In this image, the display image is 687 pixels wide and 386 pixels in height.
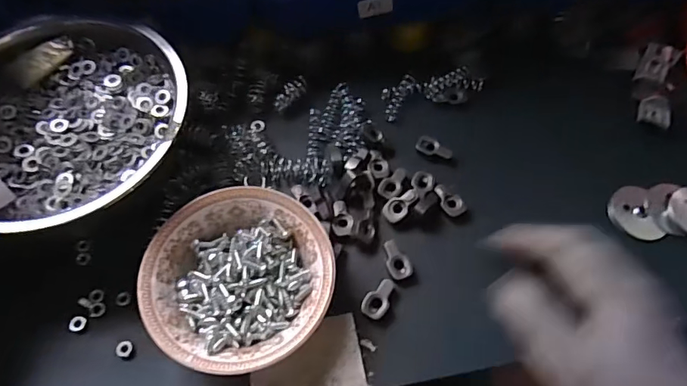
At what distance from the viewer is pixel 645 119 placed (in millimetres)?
421

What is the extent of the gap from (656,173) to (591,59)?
12.0 centimetres

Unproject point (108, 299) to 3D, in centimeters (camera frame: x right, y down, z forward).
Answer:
(-16.7, 7.6, 34.8)

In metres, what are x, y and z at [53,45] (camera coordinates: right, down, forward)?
(-0.227, -0.116, 0.383)

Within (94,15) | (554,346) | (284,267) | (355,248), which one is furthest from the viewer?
(94,15)

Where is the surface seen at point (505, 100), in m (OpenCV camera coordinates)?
(0.143, -0.082, 0.434)

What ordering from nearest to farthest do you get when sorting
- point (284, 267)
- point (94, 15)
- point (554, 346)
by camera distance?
point (554, 346)
point (284, 267)
point (94, 15)

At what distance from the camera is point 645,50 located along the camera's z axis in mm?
447

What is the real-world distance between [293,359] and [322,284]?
5.8 cm

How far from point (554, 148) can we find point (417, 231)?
14.2cm

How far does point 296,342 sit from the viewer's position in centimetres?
29.7

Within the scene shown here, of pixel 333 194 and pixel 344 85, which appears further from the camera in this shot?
pixel 344 85

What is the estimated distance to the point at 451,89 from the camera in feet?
1.421

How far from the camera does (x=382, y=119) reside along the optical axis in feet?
1.390

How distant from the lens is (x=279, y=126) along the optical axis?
43.1 centimetres

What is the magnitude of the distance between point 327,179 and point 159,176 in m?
0.130

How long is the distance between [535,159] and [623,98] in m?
0.110

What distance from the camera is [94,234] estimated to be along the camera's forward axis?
1.210ft

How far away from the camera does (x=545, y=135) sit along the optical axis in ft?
1.370

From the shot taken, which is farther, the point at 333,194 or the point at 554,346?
the point at 333,194

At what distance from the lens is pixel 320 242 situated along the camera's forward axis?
0.328 m

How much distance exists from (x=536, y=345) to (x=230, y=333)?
182 millimetres

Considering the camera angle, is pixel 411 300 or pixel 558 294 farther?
pixel 411 300
